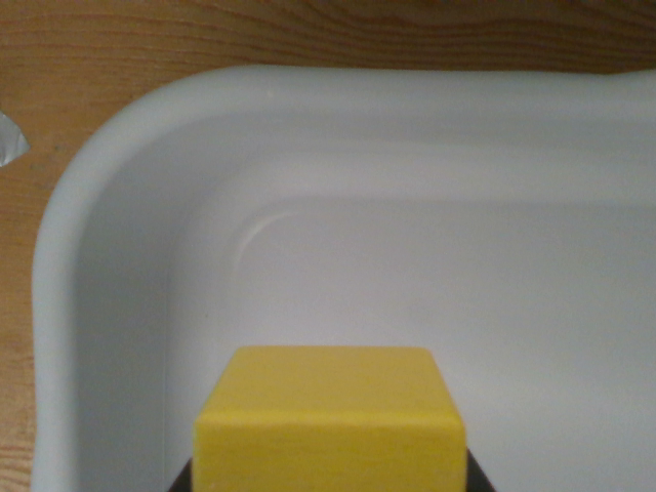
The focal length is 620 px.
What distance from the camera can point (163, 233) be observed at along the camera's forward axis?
0.34 m

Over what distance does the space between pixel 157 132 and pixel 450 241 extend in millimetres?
180

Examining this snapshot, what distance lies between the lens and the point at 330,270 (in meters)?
0.37

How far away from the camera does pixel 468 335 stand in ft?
1.20

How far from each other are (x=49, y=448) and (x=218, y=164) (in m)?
0.17

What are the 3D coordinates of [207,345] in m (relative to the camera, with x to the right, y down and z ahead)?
(-0.075, 0.056, 0.374)

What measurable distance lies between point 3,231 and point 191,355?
0.14 metres

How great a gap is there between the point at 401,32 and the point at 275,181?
0.359 feet

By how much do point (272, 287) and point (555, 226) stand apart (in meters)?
0.17

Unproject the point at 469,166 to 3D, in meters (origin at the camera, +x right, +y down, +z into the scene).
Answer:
(0.078, -0.049, 0.354)

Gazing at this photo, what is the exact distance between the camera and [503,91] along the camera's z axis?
0.751 feet

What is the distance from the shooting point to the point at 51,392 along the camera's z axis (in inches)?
10.49

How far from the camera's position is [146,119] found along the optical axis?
0.807 ft

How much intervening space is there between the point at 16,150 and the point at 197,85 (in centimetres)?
18.5

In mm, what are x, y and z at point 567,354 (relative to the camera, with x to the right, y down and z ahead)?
(135, 58, 363)

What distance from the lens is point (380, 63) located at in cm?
35.5

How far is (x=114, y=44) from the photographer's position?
361mm

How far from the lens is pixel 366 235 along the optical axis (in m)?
0.36
